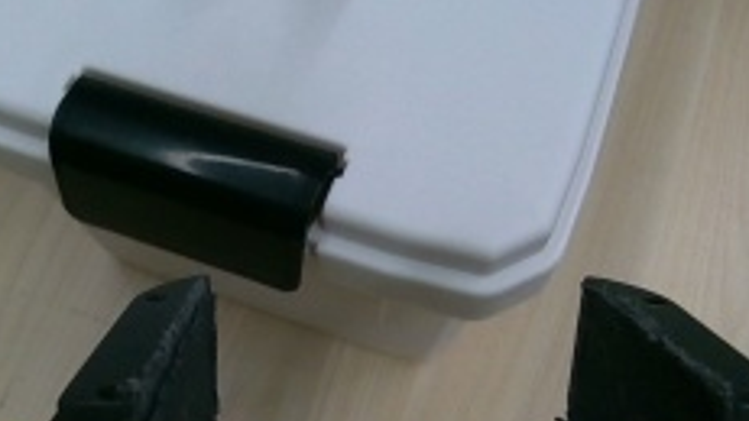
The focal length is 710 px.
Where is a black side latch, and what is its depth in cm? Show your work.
Location: (192, 182)
Edges: (48, 132), (313, 220)
Apparent size = √((313 − 48)² + (220 − 132)²) = 279 px
True size ≈ 6.8 cm
Depth = focal length × true size ÷ apparent size = 710 × 6.8 ÷ 279 = 17.3 cm
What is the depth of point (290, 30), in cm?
17.5
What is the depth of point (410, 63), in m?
0.17
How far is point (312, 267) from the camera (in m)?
0.18
